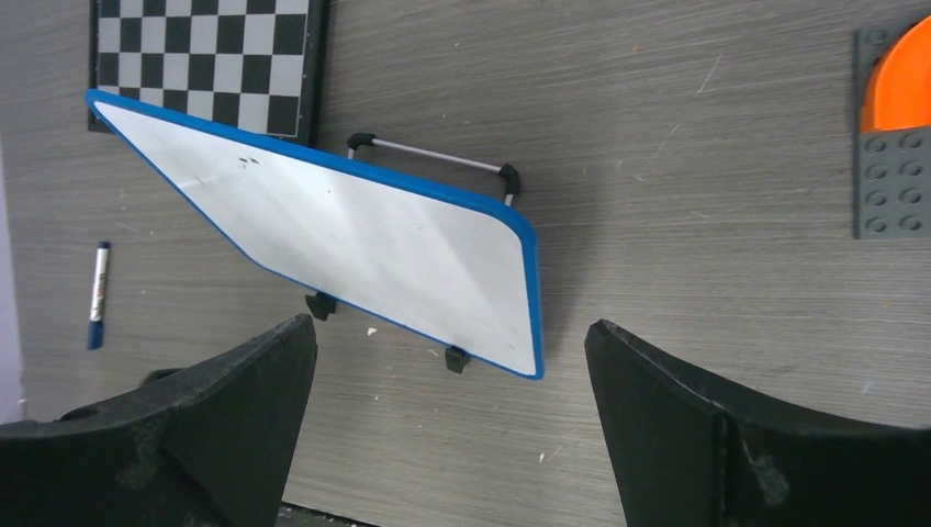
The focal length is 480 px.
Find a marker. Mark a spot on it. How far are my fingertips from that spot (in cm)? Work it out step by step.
Where the fingertips would meet: pixel (450, 327), depth ≈ 14.9 cm
Marker: pixel (94, 329), depth ≈ 58.8 cm
Ahead = object depth − fingertip depth = 58.8 − 14.9 = 43.9 cm
Right of the fingertips ≈ -45.4 cm
Down from the fingertips ≈ 5.8 cm
Straight-line distance = √(ahead² + right² + down²) = √(43.9² + (-45.4)² + 5.8²) = 63.4 cm
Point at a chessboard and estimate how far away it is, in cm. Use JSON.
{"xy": [217, 59], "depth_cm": 45.7}
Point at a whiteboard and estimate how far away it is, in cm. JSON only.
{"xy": [408, 246], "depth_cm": 25.0}
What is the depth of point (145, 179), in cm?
53.9
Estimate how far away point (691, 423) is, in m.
0.084
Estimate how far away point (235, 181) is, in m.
0.290
